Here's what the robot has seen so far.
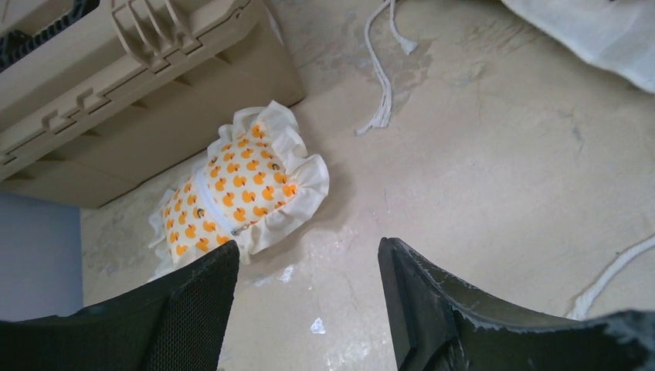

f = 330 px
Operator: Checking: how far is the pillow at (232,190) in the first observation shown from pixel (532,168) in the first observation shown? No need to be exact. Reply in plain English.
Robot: Best guess: 32 centimeters.
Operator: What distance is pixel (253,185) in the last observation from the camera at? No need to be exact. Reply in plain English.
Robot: It's roughly 38 centimeters from the lens.
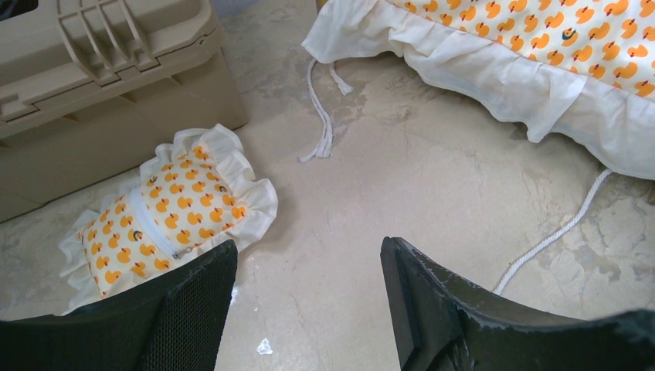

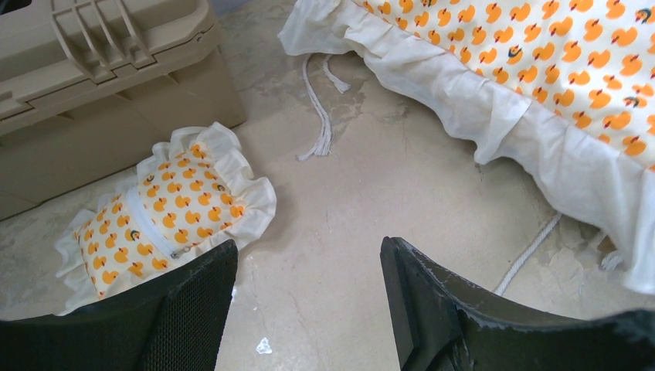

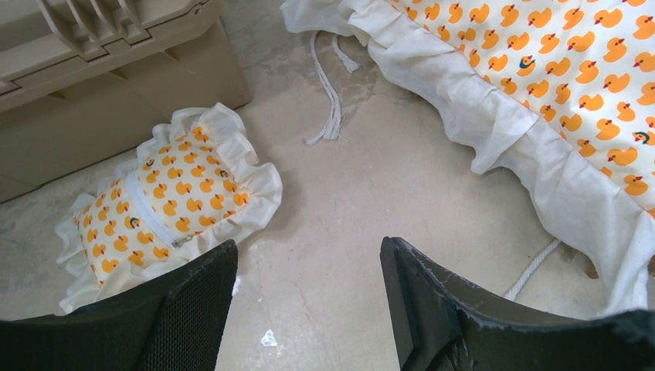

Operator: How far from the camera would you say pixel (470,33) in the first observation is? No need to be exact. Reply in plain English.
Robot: Roughly 41 centimeters from the viewpoint.
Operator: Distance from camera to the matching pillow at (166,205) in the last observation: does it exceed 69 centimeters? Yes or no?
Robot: no
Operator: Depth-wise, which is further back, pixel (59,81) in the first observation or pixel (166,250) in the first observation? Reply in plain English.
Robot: Looks like pixel (166,250) in the first observation.
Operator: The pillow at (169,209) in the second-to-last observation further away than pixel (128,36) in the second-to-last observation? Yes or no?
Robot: yes
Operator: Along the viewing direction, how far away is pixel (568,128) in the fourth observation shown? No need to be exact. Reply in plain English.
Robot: Its depth is about 27 centimeters.
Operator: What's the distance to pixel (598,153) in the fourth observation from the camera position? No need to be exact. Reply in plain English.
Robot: Roughly 25 centimeters.
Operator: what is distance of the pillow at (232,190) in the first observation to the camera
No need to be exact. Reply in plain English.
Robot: Roughly 38 centimeters from the viewpoint.
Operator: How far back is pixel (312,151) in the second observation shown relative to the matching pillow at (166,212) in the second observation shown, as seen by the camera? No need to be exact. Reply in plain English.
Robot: Roughly 9 centimeters farther from the camera.
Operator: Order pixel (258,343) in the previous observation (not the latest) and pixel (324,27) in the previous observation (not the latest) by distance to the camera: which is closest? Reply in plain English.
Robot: Pixel (258,343) in the previous observation (not the latest) is the nearer one.
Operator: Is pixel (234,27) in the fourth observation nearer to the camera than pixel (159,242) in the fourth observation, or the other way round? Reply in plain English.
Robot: Pixel (159,242) in the fourth observation is closer.
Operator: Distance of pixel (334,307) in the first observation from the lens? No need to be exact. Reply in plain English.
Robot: It's 36 centimeters away.
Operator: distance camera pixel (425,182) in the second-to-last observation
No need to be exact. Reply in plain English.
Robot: Estimated at 42 centimeters.
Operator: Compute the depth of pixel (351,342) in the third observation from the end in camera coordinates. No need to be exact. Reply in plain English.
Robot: Maybe 36 centimeters.
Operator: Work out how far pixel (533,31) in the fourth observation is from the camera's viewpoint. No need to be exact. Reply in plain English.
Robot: It's about 28 centimeters away.
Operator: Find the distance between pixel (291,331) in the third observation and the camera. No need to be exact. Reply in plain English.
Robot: Somewhere near 37 centimeters.
